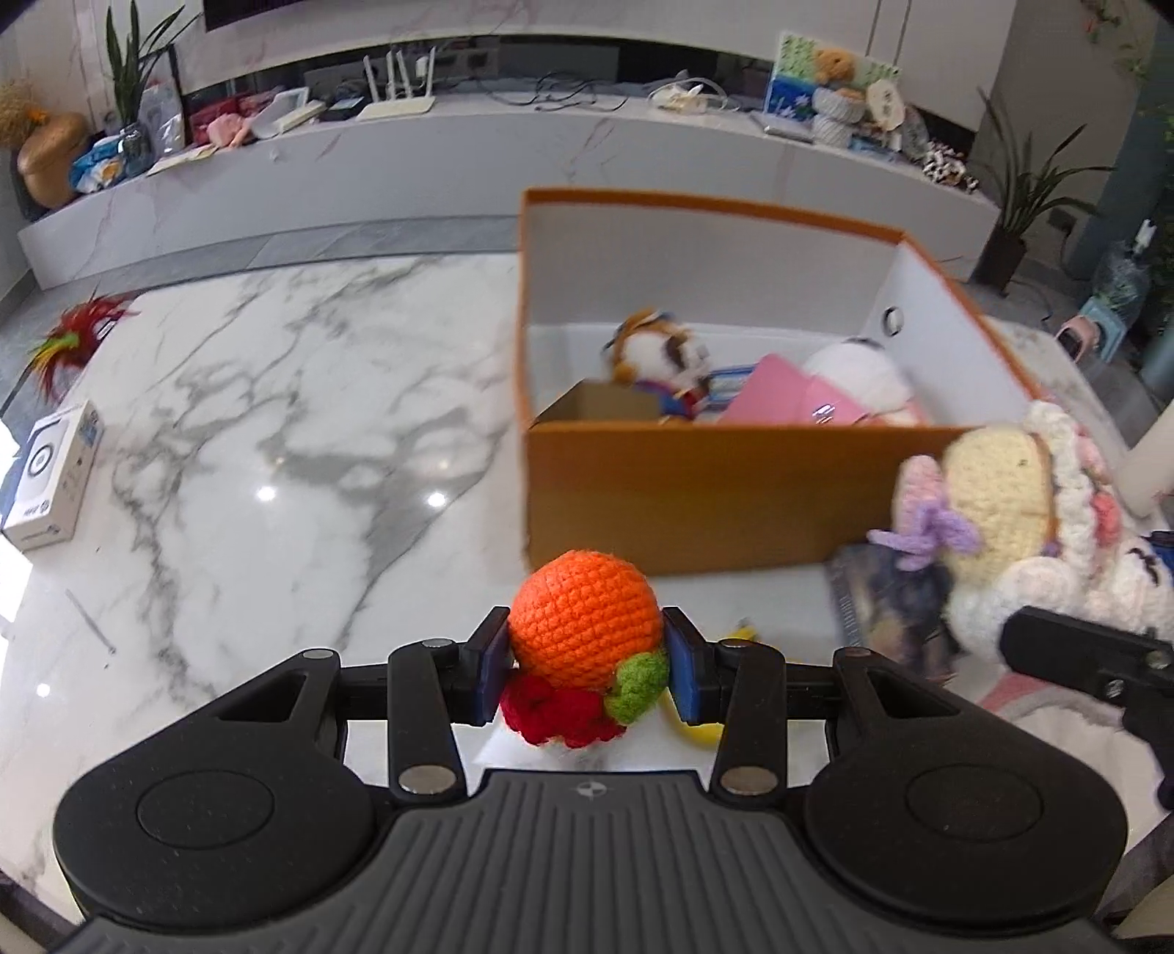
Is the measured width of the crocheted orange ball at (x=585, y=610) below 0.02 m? No
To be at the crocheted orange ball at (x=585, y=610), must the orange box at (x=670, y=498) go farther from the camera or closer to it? Closer
